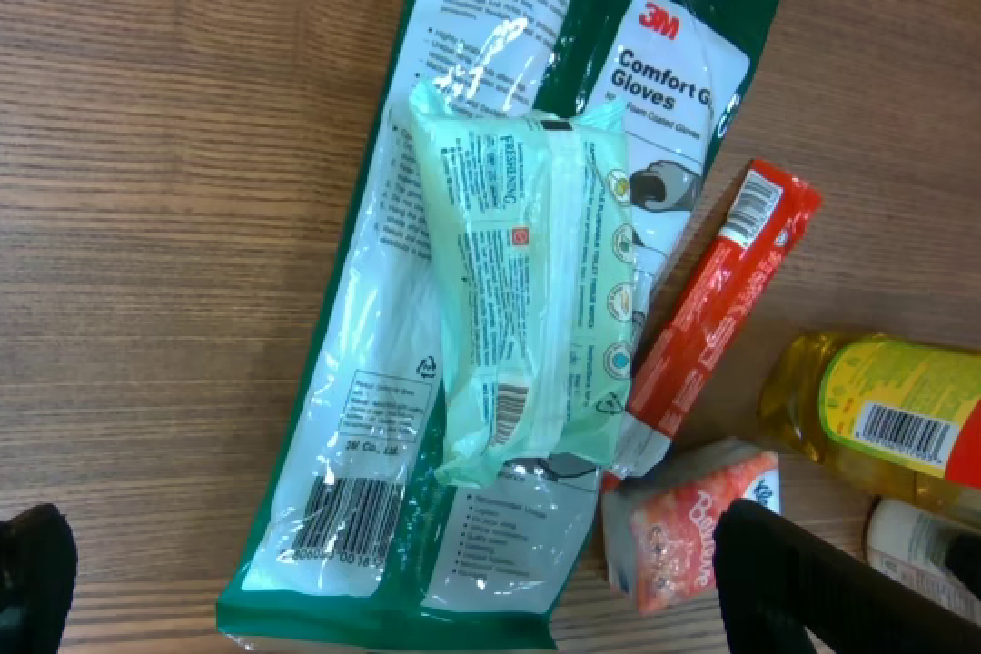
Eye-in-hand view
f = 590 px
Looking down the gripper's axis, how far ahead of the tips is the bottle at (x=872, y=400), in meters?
About 0.124 m.

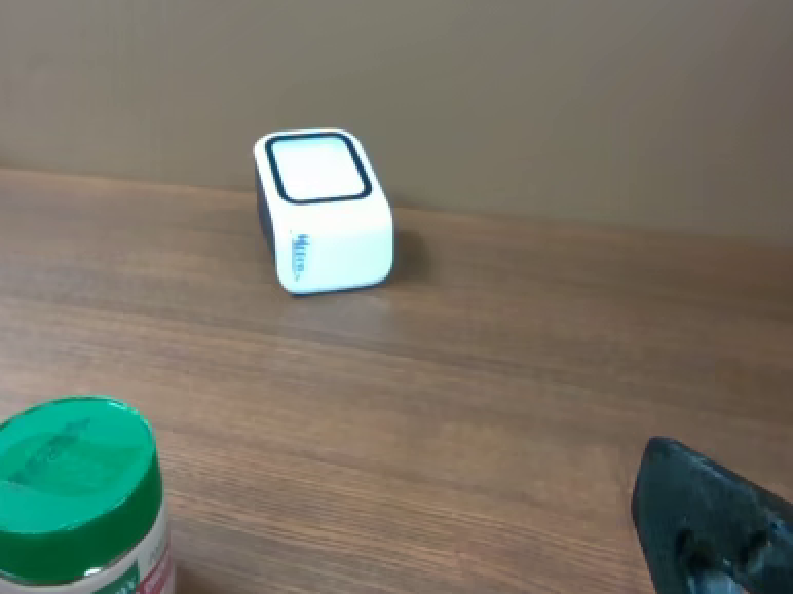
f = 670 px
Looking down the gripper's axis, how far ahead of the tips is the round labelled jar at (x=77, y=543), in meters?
About 0.062 m.

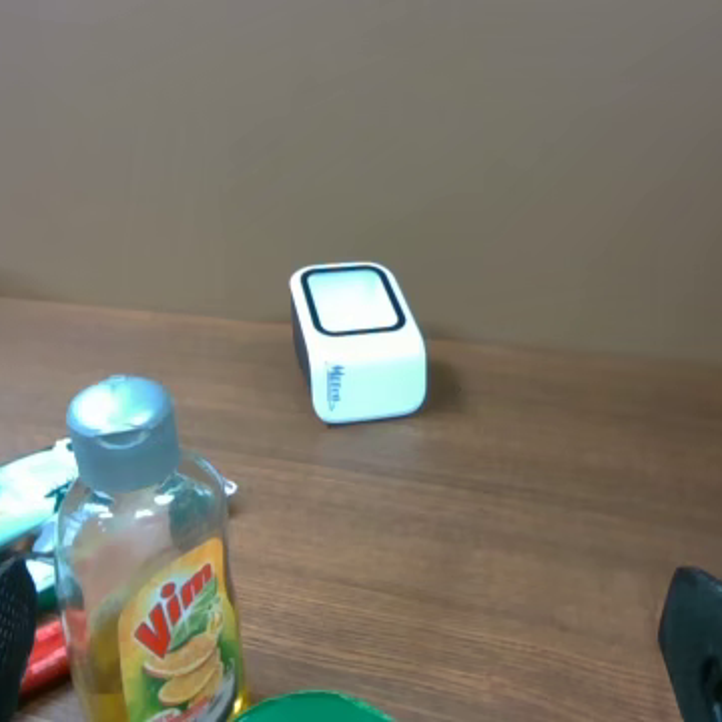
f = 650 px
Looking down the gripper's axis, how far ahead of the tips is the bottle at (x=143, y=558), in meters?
About 0.084 m.

